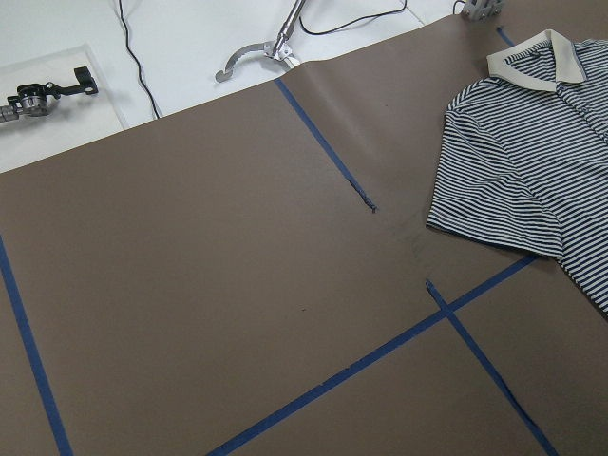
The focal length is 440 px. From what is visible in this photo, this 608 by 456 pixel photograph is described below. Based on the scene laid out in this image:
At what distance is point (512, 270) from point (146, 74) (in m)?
0.66

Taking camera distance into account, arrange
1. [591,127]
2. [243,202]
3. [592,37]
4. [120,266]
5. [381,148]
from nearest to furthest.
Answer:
[120,266] < [243,202] < [381,148] < [591,127] < [592,37]

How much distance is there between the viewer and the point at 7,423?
40.9cm

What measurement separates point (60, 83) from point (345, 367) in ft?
2.15

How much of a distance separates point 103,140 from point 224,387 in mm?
348

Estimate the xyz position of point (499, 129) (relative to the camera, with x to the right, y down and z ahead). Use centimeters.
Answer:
(28.3, -14.7, 64.2)

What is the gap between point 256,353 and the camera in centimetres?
46.1

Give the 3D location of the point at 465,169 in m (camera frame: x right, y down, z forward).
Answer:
(0.220, -0.083, 0.601)

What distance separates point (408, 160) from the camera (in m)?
0.60

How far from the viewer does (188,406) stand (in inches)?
17.00

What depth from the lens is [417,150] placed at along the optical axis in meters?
0.61

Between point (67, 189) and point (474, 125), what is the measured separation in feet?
1.81

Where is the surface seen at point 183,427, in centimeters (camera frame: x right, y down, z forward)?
(-11.5, 18.9, 42.3)

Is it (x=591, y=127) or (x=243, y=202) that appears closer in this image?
(x=243, y=202)

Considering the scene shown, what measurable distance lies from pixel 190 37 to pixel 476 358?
0.72m

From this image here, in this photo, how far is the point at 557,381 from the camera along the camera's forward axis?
0.48 meters

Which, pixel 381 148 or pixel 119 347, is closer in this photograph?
pixel 119 347

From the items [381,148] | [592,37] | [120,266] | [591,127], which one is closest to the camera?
[120,266]

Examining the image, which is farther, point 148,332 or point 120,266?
point 120,266

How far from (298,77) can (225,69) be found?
7.33 inches

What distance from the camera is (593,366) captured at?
0.49 meters

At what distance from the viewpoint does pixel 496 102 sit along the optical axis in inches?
26.33

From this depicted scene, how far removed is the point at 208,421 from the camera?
427 mm
